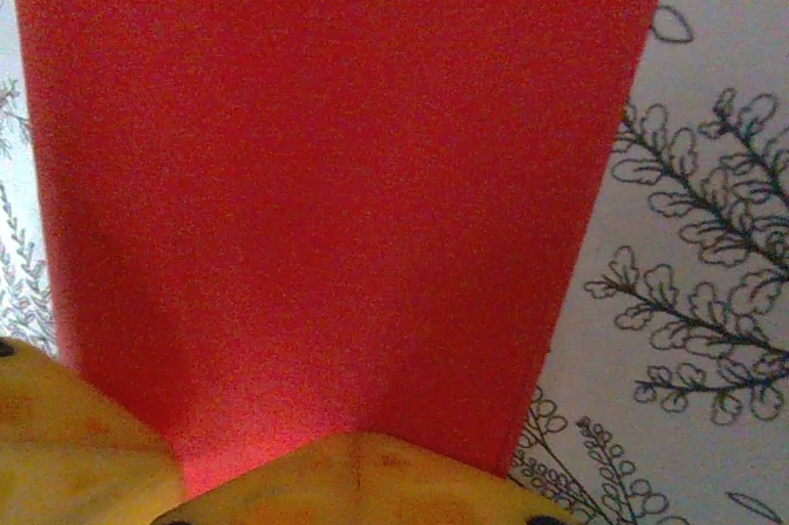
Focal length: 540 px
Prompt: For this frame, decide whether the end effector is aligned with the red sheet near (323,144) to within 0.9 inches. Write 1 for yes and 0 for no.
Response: 0

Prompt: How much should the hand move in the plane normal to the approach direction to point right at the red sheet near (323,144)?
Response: Move the gripper 0.5 centimeters left and 5.3 centimeters up.

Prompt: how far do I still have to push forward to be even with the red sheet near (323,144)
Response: 0.9 centimeters along the approach axis.

